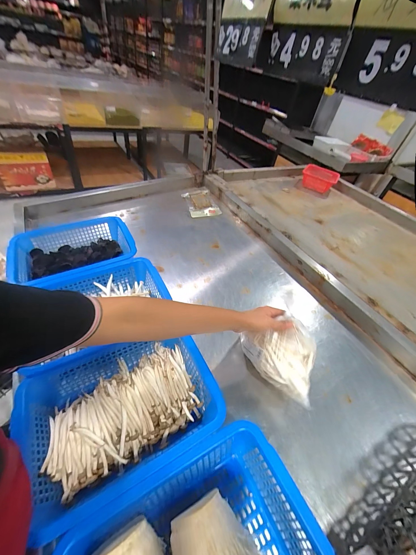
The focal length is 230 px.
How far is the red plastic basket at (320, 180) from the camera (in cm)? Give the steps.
Endpoints: (302, 170), (337, 183)
Real size ≈ 21.0 cm
Size in the image = √((337 - 302)² + (183 - 170)²) = 37 px
Depth = focal length · real size / size in the image = 230 · 21.0 / 37 = 130.5 cm
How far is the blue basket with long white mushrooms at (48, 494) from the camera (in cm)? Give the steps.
Endpoints: (29, 530), (224, 399)
Real size ≈ 40.8 cm
Size in the image = √((224 - 29)² + (530 - 399)²) = 235 px
Depth = focal length · real size / size in the image = 230 · 40.8 / 235 = 39.9 cm
